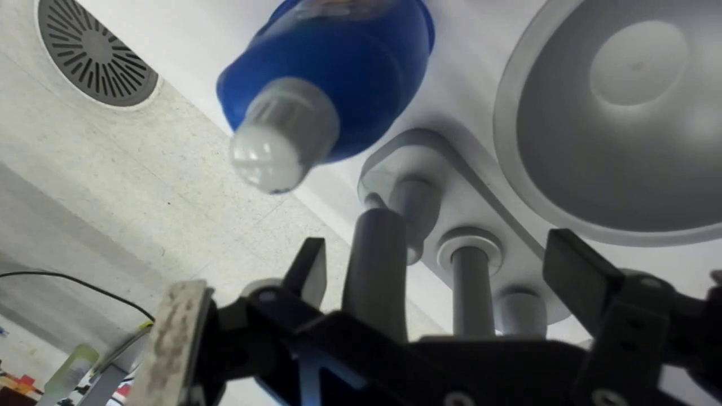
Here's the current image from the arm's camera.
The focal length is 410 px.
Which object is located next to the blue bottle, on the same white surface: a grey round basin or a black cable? The grey round basin is on the same white surface as the blue bottle.
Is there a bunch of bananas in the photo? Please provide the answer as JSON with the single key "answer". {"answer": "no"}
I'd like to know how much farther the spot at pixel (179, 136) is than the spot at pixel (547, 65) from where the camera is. about 72.9 cm
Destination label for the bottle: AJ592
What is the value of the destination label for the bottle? The destination label for the bottle is AJ592.
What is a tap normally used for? A tap is normally used for controlling the flow of water.
